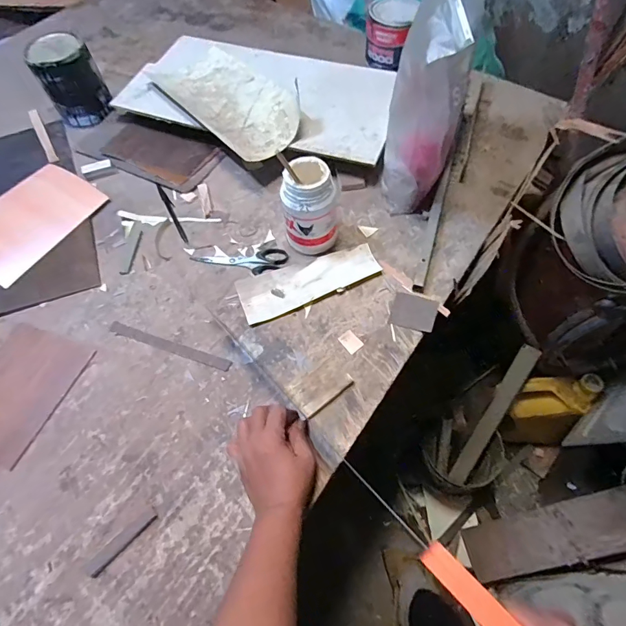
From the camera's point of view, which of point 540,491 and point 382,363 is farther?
point 540,491

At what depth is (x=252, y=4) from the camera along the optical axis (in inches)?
40.35

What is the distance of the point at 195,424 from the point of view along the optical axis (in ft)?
1.713

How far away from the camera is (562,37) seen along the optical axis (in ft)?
4.290

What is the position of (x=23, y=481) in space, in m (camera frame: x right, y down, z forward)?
(-0.346, 0.201, 0.498)

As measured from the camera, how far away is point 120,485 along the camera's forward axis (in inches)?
19.40

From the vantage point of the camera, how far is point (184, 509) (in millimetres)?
476

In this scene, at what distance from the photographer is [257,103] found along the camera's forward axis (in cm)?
75.0

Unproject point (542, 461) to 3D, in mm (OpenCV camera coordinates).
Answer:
(625, 402, 1104)

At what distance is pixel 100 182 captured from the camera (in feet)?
2.413

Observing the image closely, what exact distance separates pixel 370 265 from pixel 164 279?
31.9 centimetres

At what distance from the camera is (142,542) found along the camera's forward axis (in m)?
0.462

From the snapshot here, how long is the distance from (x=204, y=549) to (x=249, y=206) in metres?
0.506

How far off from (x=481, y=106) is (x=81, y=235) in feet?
2.534

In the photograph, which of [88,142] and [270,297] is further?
[88,142]

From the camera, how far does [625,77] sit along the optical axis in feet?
3.902

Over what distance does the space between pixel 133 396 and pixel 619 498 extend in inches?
41.30

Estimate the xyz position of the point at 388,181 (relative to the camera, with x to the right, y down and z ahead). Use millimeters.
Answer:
(123, -212, 656)

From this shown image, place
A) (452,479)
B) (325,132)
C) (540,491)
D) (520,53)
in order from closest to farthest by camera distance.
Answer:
(325,132) → (452,479) → (540,491) → (520,53)

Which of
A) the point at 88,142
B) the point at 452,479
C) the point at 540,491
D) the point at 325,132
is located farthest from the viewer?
the point at 540,491

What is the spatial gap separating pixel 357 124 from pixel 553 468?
1.014 meters

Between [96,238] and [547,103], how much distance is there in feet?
2.886

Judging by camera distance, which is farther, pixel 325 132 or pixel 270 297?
pixel 325 132
